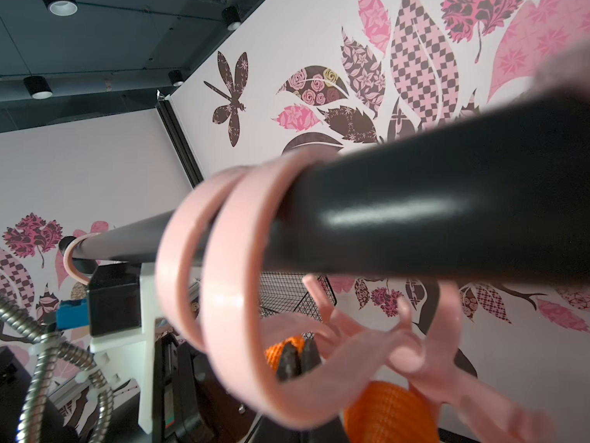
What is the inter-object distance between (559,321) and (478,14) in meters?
0.477

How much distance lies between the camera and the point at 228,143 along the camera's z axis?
2.262 feet

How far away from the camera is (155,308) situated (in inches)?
6.38

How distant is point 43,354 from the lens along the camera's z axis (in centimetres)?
14.4

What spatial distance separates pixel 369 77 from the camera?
429mm

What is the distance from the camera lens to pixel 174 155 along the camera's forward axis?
795 mm

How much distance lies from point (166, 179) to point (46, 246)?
0.303m

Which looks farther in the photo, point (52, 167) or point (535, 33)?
point (52, 167)

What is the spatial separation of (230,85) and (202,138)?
0.639ft

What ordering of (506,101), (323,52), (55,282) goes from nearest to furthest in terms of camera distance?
(506,101) < (323,52) < (55,282)

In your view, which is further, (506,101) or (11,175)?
(11,175)

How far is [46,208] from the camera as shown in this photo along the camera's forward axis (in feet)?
1.897

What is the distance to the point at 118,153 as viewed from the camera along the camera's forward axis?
2.248 ft

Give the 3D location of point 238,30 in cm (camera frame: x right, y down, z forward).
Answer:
(-11.9, -37.6, 53.2)

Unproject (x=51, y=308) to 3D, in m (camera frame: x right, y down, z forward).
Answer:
(-0.515, 0.170, 0.572)

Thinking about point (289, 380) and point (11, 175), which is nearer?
point (289, 380)

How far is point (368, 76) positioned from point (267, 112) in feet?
0.782

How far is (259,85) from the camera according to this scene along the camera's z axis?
56.1 centimetres

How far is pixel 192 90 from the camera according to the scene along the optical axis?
686 mm

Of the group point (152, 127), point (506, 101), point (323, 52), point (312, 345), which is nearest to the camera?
point (312, 345)

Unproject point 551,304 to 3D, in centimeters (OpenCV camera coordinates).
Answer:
(43.6, 13.1, 43.9)

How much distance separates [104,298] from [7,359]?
0.071 metres

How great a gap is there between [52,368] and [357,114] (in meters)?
0.479
